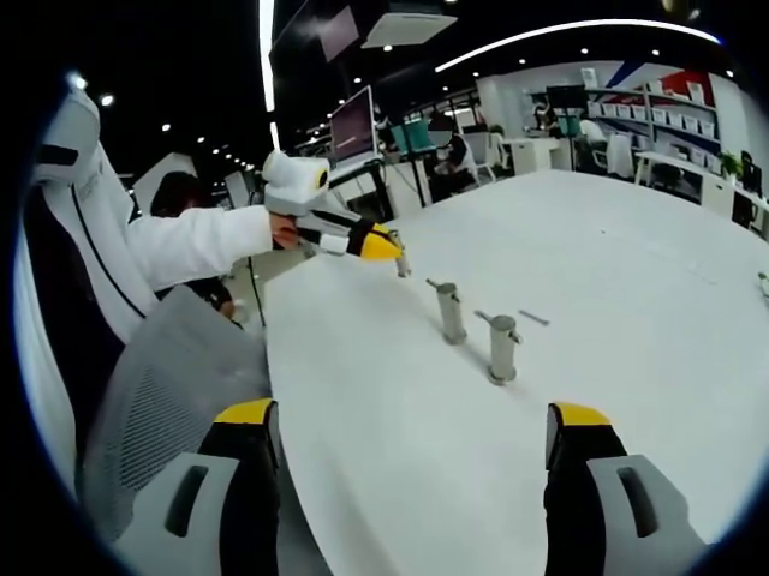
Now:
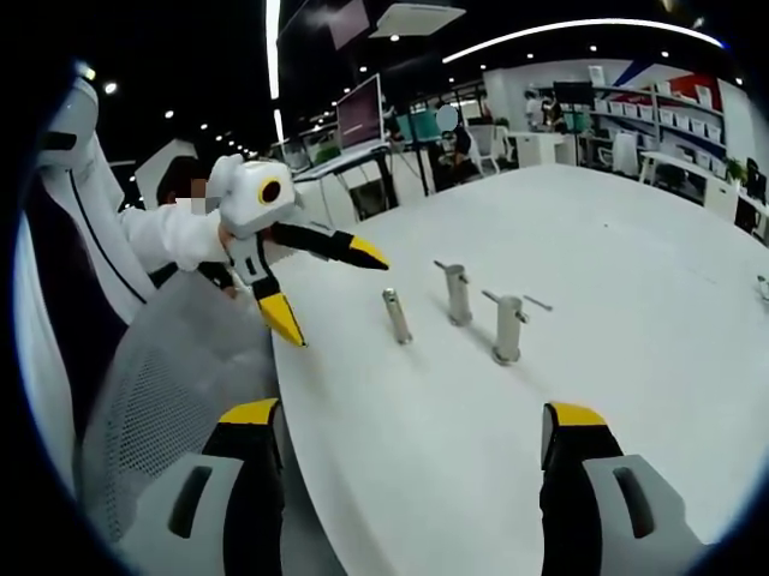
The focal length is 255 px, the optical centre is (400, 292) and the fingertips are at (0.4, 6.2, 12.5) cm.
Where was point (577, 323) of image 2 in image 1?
[574, 336]
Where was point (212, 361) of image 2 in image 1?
[209, 377]
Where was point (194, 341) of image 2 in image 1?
[191, 357]
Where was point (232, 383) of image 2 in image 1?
[229, 399]
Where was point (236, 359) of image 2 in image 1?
[233, 376]
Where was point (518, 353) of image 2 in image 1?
[513, 372]
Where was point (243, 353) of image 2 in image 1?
[240, 370]
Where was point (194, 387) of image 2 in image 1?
[192, 401]
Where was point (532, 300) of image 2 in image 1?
[527, 315]
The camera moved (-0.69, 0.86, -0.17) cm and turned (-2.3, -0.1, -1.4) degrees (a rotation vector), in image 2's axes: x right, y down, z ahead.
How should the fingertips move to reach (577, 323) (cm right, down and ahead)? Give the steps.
Same point in image 1: (574, 336)
Lens distortion: too large to triangulate
Depth ≈ 21.8 cm
Right of the camera ≈ 18.5 cm
Down from the camera ≈ 3.2 cm
From the fingertips = (right, down, depth) − fingertips = (18.5, 3.2, 21.8) − (0.4, 6.2, 12.5) = (18.1, -3.0, 9.3) cm
Between the fingers? no
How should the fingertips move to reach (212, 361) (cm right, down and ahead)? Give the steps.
Same point in image 1: (209, 377)
Lens distortion: too large to triangulate
Depth ≈ 21.8 cm
Right of the camera ≈ -20.9 cm
Down from the camera ≈ 7.6 cm
From the fingertips = (right, down, depth) − fingertips = (-20.9, 7.6, 21.8) − (0.4, 6.2, 12.5) = (-21.3, 1.4, 9.3) cm
Between the fingers? no
